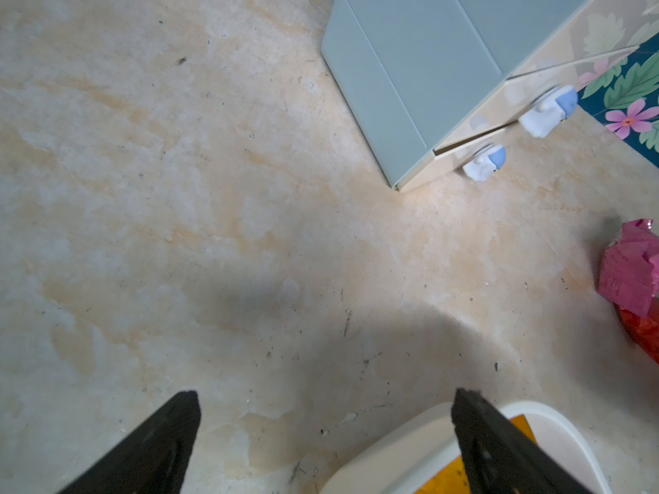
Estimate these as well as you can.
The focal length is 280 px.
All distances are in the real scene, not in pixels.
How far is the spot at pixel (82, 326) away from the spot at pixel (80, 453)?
Approx. 0.055 m.

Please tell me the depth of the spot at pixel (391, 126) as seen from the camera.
Approx. 0.196 m.

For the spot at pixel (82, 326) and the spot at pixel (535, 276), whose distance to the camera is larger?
The spot at pixel (535, 276).

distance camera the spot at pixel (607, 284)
Approx. 0.256 m.

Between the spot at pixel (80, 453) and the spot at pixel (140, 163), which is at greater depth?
The spot at pixel (140, 163).

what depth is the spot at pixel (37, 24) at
Approx. 0.179 m.

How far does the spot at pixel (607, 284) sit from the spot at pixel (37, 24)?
Approx. 0.485 m.

